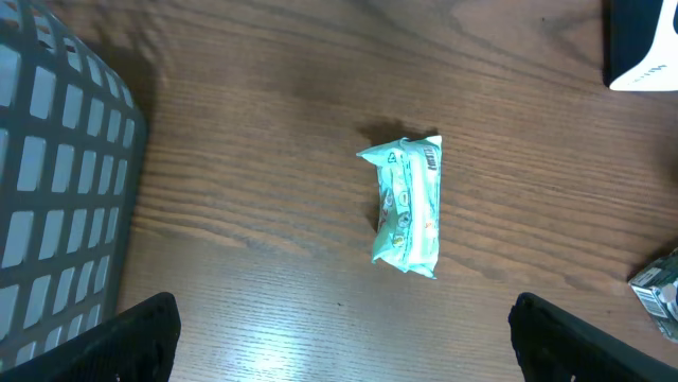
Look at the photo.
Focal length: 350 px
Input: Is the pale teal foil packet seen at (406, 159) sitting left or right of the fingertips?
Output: Going by the photo, right.
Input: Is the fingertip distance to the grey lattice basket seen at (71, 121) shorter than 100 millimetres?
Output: no
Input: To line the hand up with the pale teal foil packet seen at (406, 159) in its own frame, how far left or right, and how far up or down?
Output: It's 54 millimetres to the right and 29 millimetres down.
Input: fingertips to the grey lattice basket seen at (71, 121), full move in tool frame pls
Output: Measured from the fingertips in the tool frame, the grey lattice basket seen at (71, 121) lies 149 millimetres to the left, 24 millimetres up and 115 millimetres forward.
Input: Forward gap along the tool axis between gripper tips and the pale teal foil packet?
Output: 195 millimetres more.
